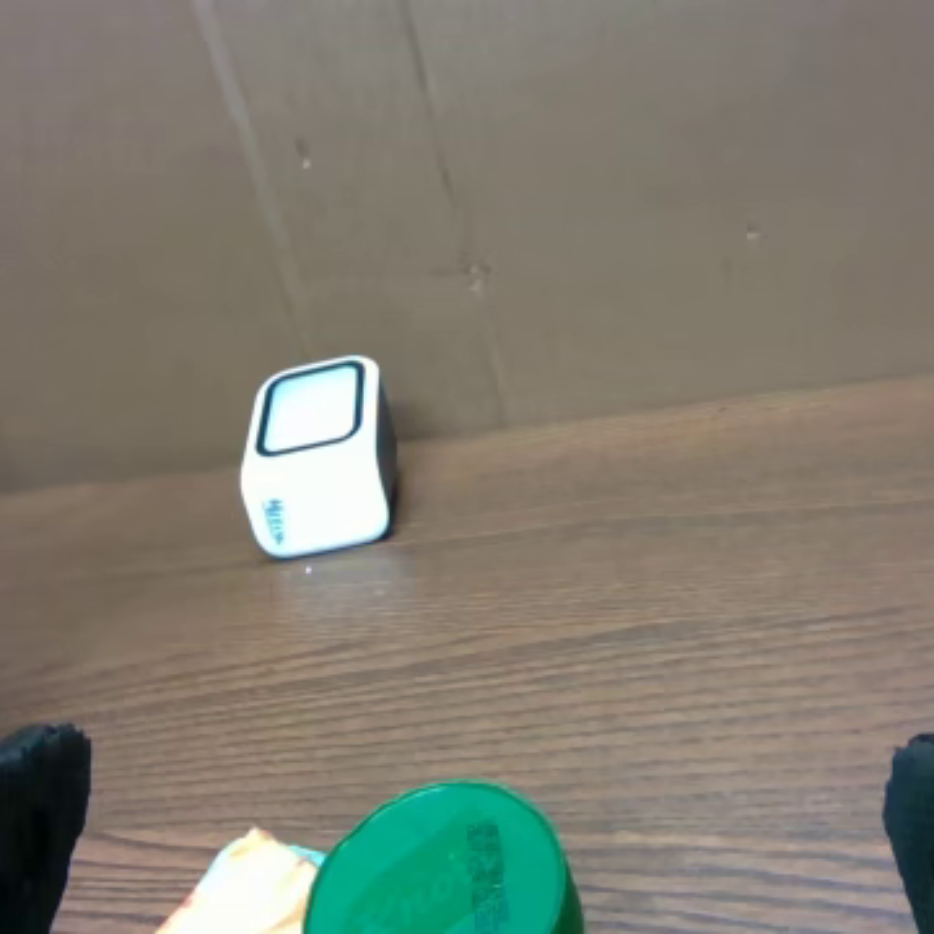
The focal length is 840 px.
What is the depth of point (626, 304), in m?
0.595
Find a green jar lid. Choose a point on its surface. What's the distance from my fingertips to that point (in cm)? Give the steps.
Where the fingertips would meet: pixel (488, 773), depth ≈ 9.5 cm
Green jar lid: pixel (450, 865), depth ≈ 20.6 cm
Forward = object depth - fingertip depth = 20.6 - 9.5 = 11.1 cm
Right of the fingertips ≈ -1.0 cm
Down from the fingertips ≈ 6.4 cm
Total distance = √(forward² + right² + down²) = √(11.1² + (-1.0)² + 6.4²) = 12.9 cm
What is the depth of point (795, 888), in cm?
26.6
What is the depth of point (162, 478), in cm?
73.3
